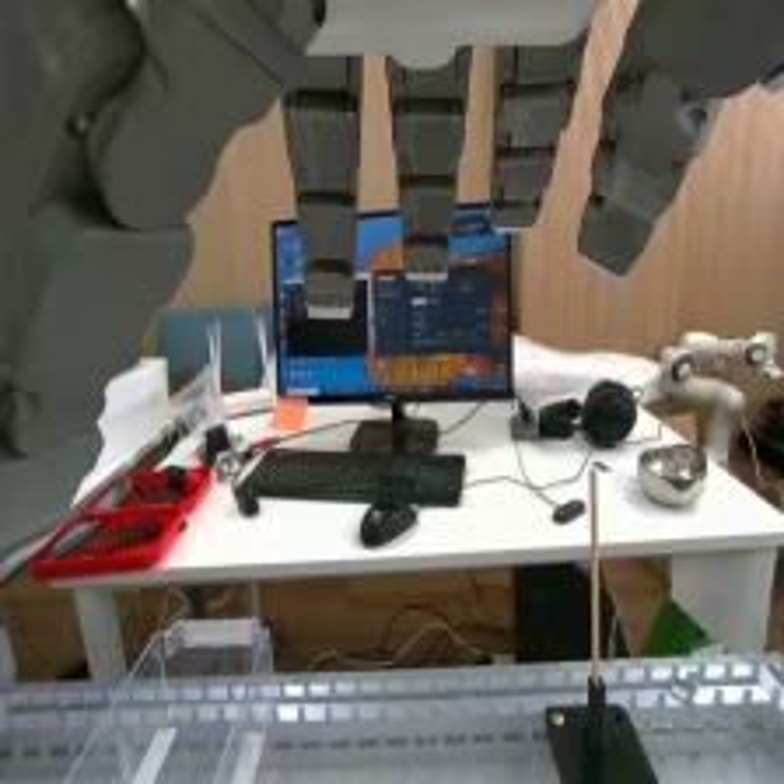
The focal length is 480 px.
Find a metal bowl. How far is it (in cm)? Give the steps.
Position in the image: (666, 474)
Endpoints: (672, 446), (672, 505)
Size in the image = 505 − 446 = 59 px
Real size ≈ 10.1 cm
Depth = focal length × real size ÷ size in the image = 480 × 10.1 ÷ 59 = 82.2 cm
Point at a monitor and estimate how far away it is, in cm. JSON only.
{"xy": [404, 341], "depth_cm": 108.4}
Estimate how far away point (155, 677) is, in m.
0.426
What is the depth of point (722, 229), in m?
2.585
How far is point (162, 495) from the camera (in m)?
0.958
